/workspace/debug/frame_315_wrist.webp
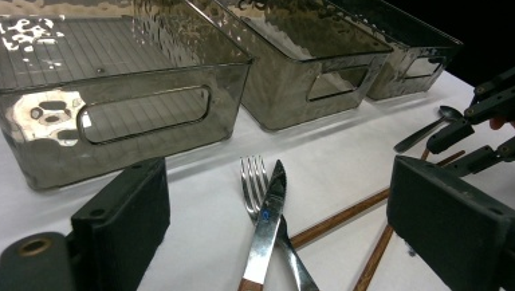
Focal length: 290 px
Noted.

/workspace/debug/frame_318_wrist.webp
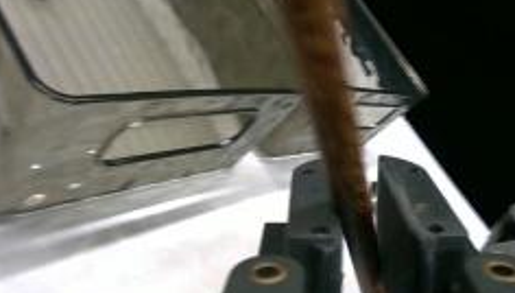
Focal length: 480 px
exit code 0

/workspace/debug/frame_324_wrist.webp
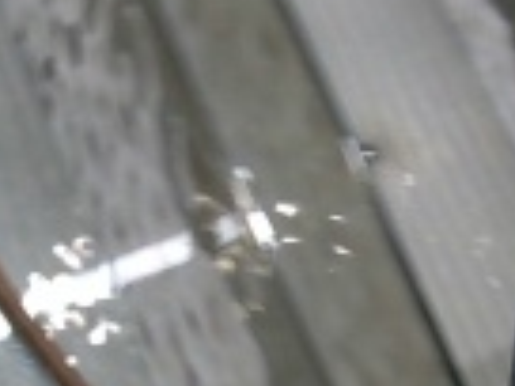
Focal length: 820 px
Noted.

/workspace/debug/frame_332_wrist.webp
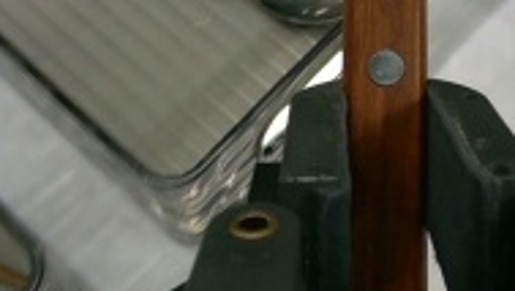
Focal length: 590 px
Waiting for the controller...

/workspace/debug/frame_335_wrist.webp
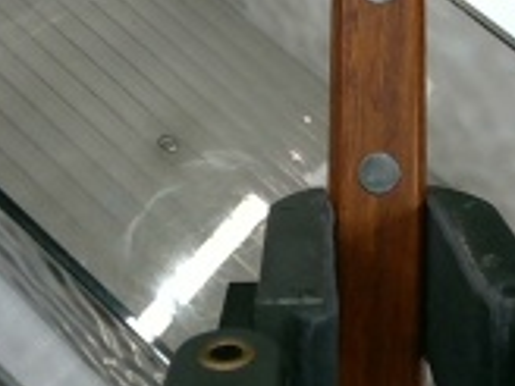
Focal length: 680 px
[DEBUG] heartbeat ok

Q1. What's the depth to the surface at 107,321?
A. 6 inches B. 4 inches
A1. A. 6 inches

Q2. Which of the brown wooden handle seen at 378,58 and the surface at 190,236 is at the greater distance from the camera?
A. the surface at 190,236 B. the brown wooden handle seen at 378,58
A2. A. the surface at 190,236

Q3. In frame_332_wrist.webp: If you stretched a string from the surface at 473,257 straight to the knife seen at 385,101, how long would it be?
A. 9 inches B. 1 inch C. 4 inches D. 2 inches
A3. B. 1 inch

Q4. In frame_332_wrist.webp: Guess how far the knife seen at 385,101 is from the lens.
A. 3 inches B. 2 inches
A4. A. 3 inches

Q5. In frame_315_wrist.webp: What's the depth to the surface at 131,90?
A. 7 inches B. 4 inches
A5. A. 7 inches

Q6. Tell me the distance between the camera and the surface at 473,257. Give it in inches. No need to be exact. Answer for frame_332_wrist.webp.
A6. 3 inches

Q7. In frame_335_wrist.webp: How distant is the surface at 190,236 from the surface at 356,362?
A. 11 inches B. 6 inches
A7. B. 6 inches

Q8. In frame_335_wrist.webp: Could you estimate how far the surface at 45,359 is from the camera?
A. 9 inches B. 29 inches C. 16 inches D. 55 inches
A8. A. 9 inches

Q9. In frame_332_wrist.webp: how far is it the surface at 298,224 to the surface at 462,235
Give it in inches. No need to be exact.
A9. 1 inch

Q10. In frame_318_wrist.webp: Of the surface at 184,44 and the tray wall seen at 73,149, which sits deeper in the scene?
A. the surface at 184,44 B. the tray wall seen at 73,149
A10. A. the surface at 184,44

